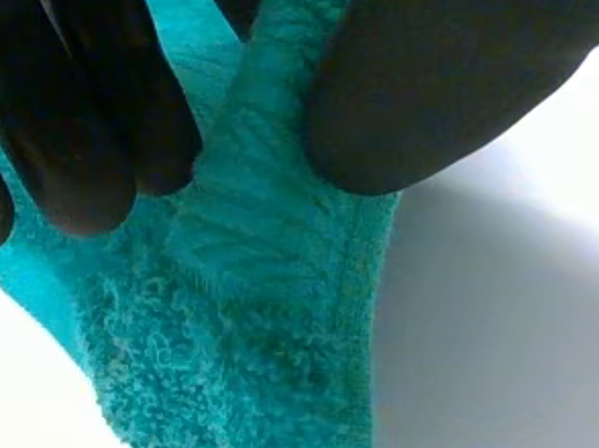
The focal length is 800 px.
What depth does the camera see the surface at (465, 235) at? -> 9.7 in
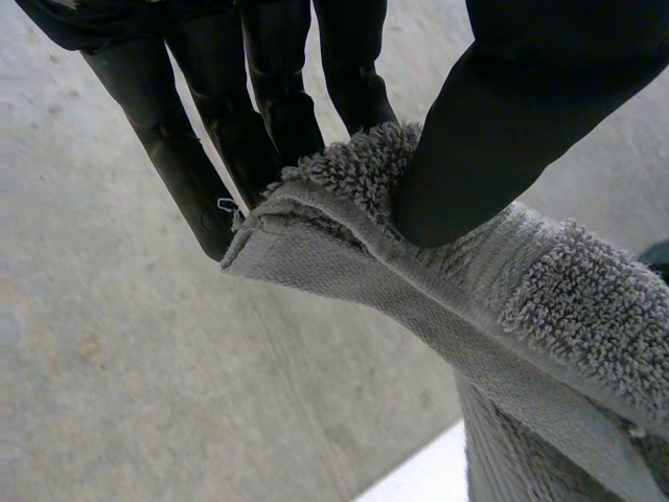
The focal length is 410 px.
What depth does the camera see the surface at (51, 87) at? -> 25.1 in
